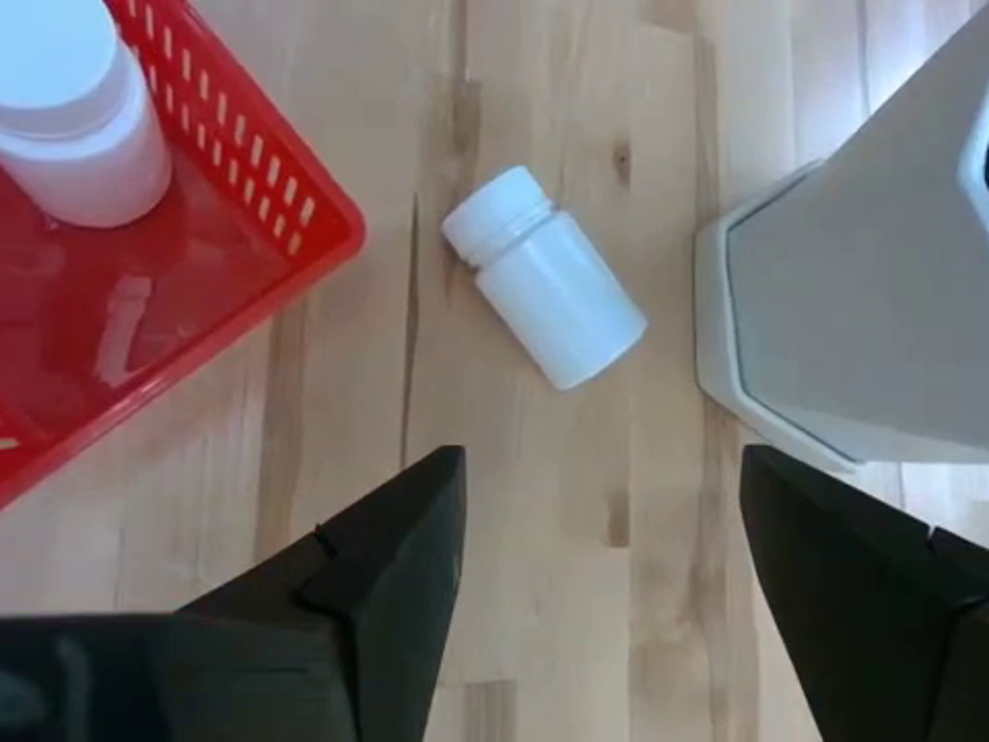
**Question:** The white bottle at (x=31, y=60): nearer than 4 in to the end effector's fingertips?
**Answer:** no

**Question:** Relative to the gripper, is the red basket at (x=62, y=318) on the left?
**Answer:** yes

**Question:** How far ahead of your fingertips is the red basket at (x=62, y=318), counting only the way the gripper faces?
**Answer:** The red basket at (x=62, y=318) is 9 cm ahead.

